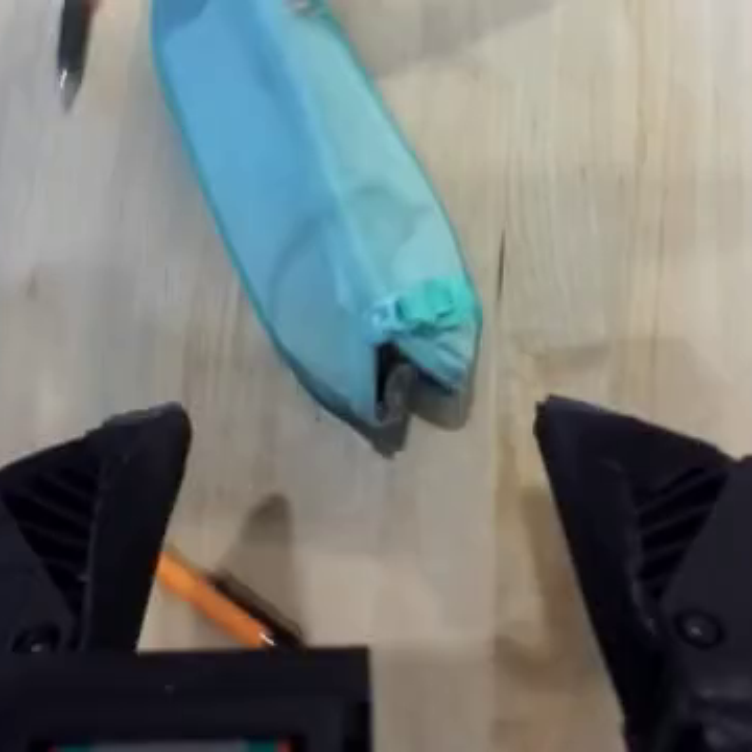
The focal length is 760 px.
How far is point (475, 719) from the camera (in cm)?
29.5
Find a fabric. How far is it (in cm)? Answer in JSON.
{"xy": [333, 220], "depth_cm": 25.2}
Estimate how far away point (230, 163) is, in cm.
30.4
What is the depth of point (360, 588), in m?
0.31
